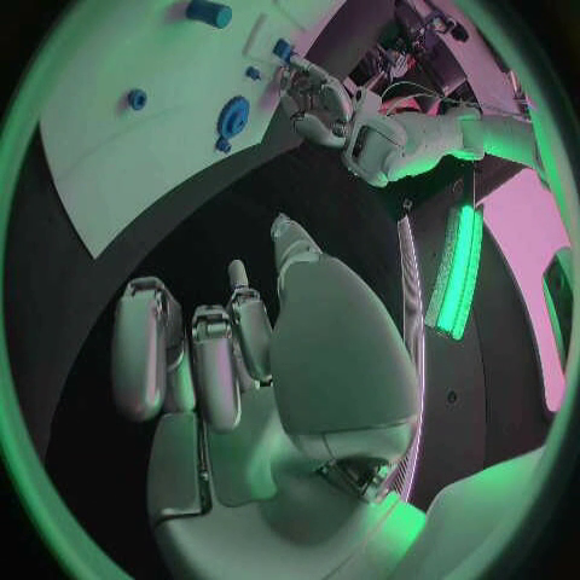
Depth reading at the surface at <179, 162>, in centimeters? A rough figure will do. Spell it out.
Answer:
Eighteen centimetres
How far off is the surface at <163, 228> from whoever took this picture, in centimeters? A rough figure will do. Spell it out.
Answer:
Twenty-five centimetres
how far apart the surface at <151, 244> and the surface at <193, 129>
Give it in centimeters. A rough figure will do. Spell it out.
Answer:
Nineteen centimetres
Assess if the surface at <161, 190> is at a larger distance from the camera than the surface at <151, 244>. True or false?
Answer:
False
